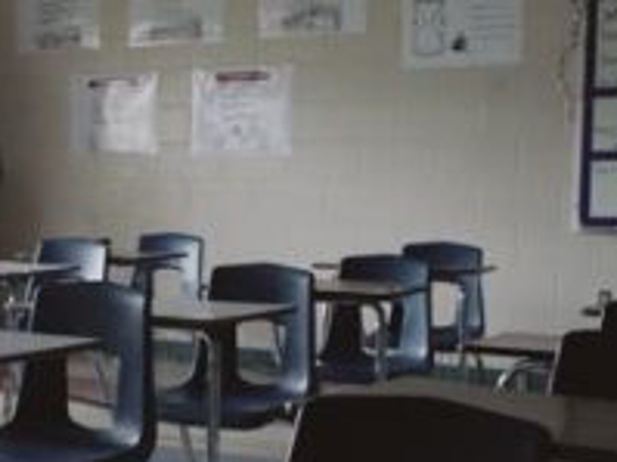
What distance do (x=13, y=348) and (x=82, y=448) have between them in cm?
44

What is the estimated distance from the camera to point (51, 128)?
7.99 metres

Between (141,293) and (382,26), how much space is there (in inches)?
158

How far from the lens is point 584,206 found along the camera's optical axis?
6.62m

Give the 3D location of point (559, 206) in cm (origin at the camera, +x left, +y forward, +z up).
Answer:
(-119, 669, 11)

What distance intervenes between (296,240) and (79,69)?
5.74ft

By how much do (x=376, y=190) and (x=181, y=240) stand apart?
1.27m

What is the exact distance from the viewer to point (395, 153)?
277 inches

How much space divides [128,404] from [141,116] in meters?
4.66

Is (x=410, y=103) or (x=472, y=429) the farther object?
(x=410, y=103)

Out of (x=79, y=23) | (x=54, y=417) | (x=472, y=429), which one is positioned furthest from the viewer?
(x=79, y=23)

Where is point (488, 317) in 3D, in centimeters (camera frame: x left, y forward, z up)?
(-88, 684, -44)

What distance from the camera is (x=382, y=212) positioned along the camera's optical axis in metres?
7.09

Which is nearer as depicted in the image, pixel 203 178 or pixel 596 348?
pixel 596 348

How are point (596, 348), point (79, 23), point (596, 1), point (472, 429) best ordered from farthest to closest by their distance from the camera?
point (79, 23)
point (596, 1)
point (596, 348)
point (472, 429)

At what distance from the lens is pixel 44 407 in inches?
130

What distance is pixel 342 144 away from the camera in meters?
7.16

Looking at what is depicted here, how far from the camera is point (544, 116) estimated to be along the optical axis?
6695mm

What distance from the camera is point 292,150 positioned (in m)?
7.29

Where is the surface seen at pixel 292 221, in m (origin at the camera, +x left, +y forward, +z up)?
(0.09, 7.31, 0.05)

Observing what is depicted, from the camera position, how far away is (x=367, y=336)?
5758 mm

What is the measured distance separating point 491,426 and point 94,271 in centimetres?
374
